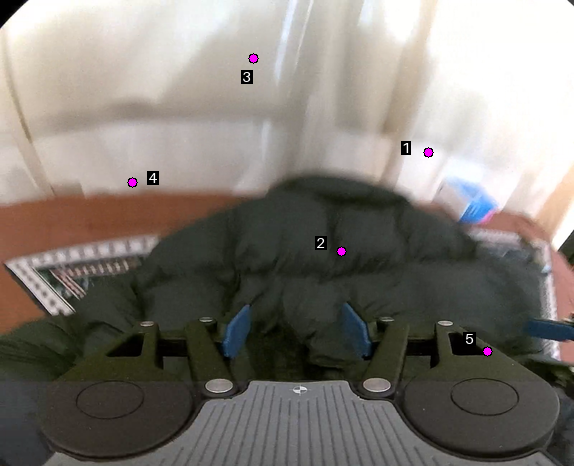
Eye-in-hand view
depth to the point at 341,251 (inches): 11.3
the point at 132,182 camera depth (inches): 13.7
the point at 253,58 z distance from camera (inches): 10.5
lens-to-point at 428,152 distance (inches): 17.3
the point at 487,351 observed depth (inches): 2.5
